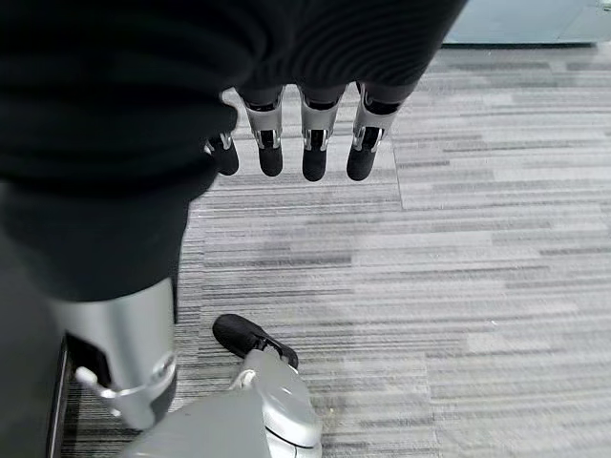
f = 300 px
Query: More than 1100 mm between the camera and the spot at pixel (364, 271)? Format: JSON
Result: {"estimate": false}
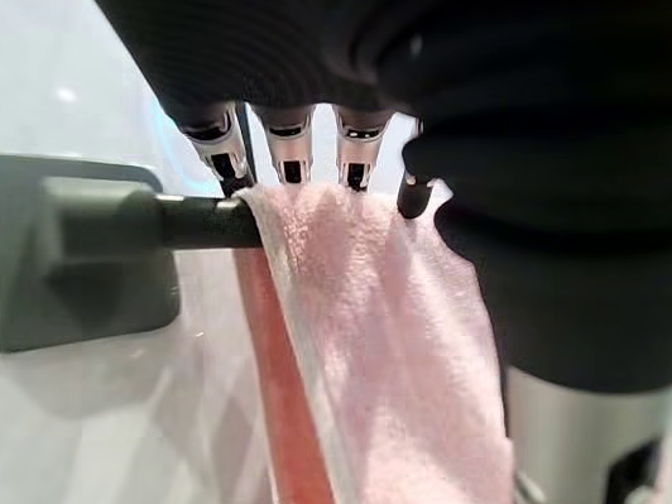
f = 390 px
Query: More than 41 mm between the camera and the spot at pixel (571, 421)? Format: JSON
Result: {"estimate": true}
